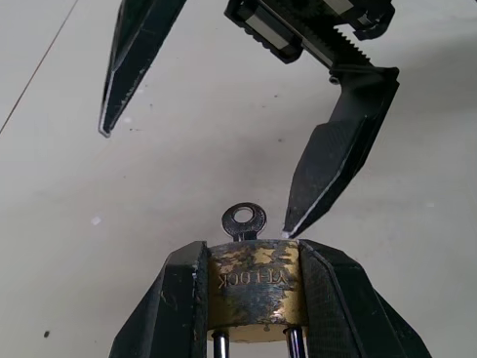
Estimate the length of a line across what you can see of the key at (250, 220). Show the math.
Actual size ≈ 1.2 cm
Endpoints: (223, 224), (266, 218)
Apparent size = √((266 − 223)² + (224 − 218)²) = 43 px
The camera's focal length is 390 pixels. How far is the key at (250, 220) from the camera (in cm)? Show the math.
Depth = focal length × actual size / apparent size = 390 × 1.2 / 43 = 10.9 cm
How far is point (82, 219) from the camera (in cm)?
22.2
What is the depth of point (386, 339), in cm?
6.2
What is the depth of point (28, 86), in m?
0.314
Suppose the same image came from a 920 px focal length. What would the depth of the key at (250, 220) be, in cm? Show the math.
Depth = focal length × actual size / apparent size = 920 × 1.2 / 43 = 25.7 cm
